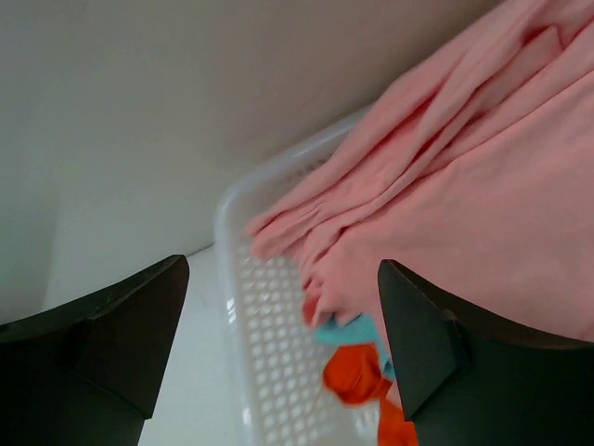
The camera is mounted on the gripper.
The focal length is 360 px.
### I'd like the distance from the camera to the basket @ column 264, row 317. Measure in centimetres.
30.9

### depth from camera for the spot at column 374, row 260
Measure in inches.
10.2

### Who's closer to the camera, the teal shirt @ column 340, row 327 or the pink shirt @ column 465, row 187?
pink shirt

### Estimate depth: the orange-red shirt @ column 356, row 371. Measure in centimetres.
30.0

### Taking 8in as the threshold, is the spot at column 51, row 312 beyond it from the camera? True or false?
False

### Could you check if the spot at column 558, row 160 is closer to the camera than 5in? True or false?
False

